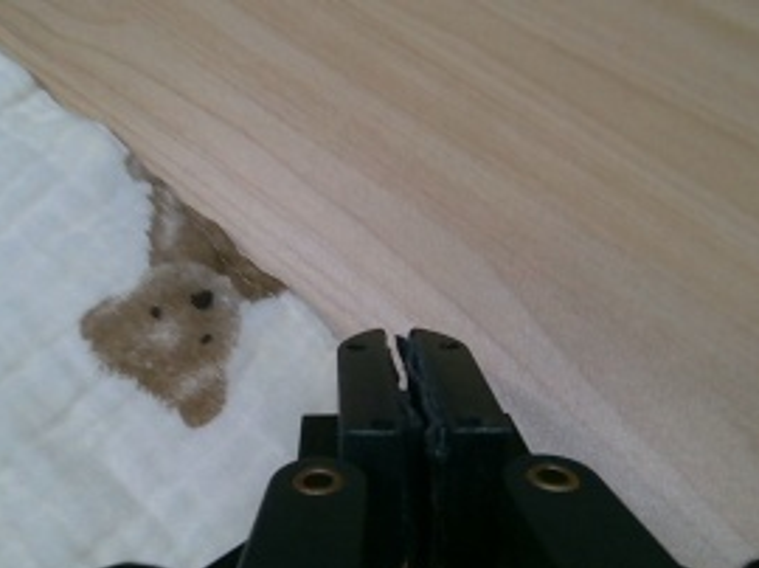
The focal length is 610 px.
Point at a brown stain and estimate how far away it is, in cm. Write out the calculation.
Location: (161, 330)
Edges: (114, 369), (216, 227)
Span in the image = sqrt((216 - 114)^2 + (369 - 227)^2) = 175 px
Physical span: about 4.0 cm
Distance = focal length * physical span / span in the image = 610 * 4.0 / 175 = 13.9 cm
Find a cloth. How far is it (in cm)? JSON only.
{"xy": [9, 442], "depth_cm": 12.5}
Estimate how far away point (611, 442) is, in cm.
11.8
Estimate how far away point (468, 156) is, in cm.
14.8
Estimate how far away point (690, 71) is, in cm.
15.5
